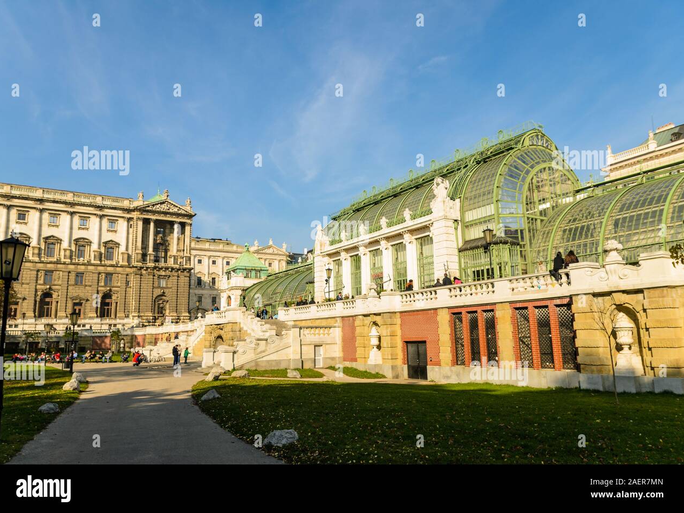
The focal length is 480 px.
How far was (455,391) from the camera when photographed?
19.6 meters

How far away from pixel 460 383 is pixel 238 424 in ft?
44.3

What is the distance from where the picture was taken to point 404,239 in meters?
36.3

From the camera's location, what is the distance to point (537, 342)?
20.9m

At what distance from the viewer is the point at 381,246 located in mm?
38546

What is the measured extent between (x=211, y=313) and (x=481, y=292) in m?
29.8

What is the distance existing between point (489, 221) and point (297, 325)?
570 inches

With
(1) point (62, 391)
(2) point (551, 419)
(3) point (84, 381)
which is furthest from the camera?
(3) point (84, 381)

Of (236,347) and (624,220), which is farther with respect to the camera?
(236,347)

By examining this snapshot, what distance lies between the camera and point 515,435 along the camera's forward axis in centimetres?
1068

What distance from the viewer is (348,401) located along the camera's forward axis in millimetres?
16454

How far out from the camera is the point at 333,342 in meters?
31.9

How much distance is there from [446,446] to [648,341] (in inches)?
454

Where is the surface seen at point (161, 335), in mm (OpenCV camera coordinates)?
(-27618, 12057, 73186)

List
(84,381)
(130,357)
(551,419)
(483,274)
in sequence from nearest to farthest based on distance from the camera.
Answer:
(551,419), (84,381), (483,274), (130,357)

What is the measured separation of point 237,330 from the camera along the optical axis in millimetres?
39929

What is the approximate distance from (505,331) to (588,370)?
418 cm

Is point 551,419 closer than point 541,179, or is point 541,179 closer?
point 551,419

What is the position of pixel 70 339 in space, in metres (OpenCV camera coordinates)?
(-39.55, 12.10, 69.57)

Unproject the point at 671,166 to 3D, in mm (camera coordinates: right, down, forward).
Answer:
(17849, -4852, 26051)

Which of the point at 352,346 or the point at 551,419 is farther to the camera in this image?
the point at 352,346

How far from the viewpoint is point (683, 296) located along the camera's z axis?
16.6m

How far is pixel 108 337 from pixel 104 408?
7037 centimetres
